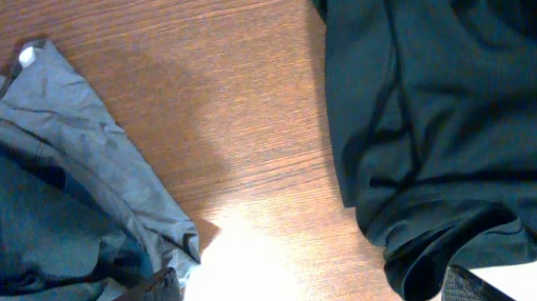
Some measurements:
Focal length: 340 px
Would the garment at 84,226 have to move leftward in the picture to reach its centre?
No
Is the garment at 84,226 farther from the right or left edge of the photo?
Right
